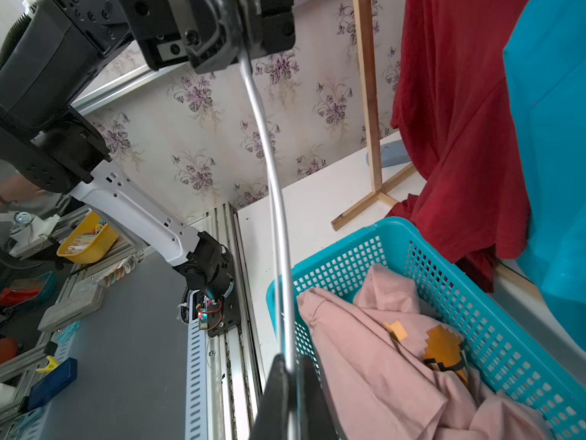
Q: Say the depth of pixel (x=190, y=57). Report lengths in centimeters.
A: It's 15.3 centimeters away.
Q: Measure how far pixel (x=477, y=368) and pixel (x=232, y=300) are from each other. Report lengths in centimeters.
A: About 43.3 centimeters, straight-line.
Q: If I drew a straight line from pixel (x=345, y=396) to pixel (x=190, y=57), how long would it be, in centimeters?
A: Close to 36.5 centimeters.
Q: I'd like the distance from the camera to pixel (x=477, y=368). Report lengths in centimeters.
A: I'd say 35.2 centimeters.
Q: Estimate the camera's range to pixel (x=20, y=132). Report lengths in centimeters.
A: It's roughly 30.9 centimeters from the lens.
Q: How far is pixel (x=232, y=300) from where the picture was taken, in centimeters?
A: I'd estimate 55.9 centimeters.
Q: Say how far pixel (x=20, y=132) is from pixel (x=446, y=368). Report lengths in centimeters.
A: ~57.7 centimeters
